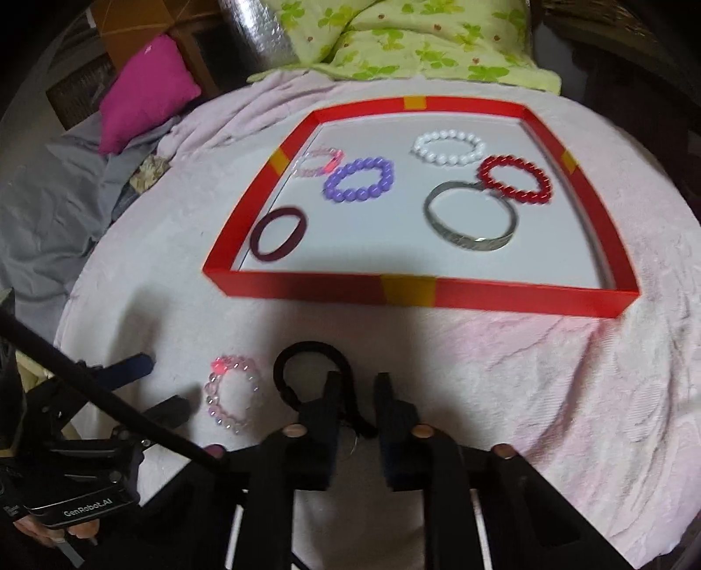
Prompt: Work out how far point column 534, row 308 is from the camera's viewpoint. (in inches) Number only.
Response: 5

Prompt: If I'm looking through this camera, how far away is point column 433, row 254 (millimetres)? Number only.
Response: 153

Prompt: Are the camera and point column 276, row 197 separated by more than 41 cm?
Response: No

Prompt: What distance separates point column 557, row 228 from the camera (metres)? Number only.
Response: 0.14

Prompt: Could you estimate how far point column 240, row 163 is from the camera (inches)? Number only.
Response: 12

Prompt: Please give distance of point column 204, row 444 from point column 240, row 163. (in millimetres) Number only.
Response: 337

